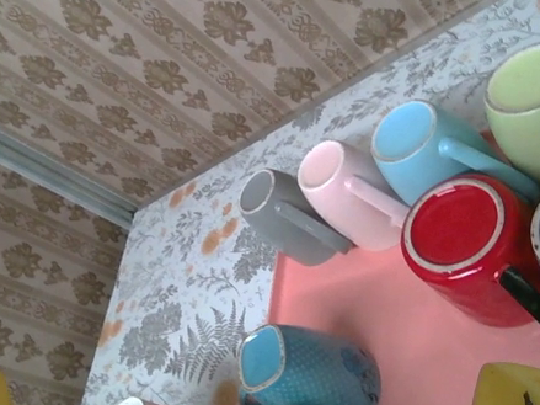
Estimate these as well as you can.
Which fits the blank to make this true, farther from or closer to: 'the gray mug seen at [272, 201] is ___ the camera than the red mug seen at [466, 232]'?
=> farther from
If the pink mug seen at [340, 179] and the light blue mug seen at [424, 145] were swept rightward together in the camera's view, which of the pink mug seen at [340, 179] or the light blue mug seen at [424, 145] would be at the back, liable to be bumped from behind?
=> the pink mug
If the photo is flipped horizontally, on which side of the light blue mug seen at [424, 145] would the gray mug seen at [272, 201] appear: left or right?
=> right
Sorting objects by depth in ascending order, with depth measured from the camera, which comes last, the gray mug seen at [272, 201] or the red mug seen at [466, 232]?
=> the gray mug
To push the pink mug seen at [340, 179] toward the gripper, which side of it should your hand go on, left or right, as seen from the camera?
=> right
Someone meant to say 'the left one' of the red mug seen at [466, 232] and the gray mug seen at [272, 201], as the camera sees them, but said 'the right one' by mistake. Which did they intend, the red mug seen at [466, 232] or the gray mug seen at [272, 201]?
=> the gray mug
